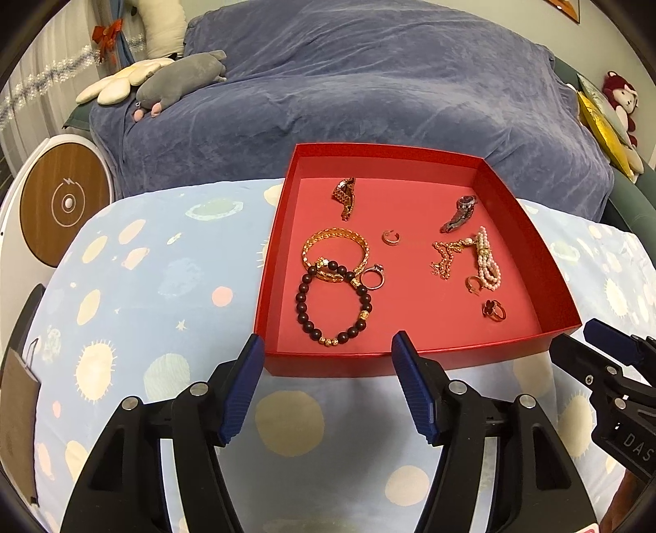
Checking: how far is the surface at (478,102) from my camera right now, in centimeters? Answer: Approx. 62.2 cm.
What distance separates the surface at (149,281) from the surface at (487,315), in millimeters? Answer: Approx. 321 mm.
